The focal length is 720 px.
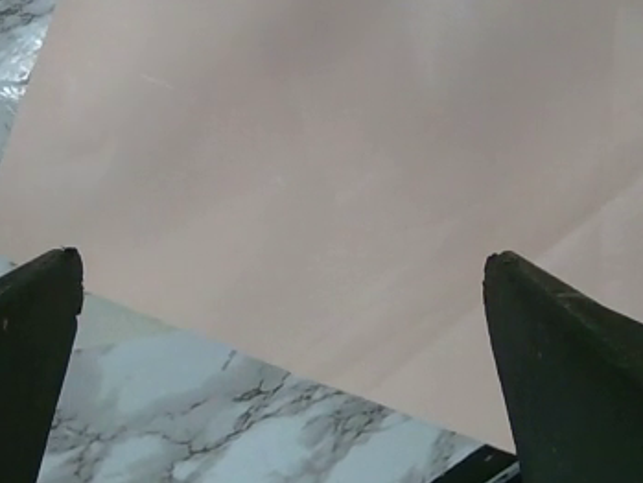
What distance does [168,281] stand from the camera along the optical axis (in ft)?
1.053

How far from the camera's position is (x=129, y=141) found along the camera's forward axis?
0.294 metres

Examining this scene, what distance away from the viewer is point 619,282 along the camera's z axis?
1.127ft

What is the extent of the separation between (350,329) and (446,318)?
45 mm

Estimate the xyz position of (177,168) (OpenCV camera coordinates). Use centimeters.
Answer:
(-6.0, -3.1, 30.1)

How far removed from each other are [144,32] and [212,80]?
3.3 centimetres

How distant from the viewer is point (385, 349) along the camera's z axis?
34.6 cm

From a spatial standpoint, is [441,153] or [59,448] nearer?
[441,153]

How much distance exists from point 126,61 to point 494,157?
16.0cm

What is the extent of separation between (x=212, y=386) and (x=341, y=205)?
0.107m

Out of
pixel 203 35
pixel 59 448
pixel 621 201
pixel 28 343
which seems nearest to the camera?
pixel 28 343

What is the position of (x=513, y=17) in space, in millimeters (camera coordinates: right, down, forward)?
(78, -91, 288)

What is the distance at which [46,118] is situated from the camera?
28.7 cm

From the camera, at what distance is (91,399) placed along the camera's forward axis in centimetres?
34.1

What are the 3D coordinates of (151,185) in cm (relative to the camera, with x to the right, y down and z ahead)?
(-7.2, -2.4, 30.3)

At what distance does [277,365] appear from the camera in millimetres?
344

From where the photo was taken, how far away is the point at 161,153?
0.298 meters

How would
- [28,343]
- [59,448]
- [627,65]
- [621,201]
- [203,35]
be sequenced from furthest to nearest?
[59,448]
[621,201]
[627,65]
[203,35]
[28,343]

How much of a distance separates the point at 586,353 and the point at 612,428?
0.035 ft

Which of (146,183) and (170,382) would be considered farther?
(170,382)

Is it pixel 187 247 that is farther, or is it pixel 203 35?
pixel 187 247

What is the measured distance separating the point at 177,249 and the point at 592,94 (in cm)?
19.0

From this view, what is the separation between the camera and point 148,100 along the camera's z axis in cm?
28.8
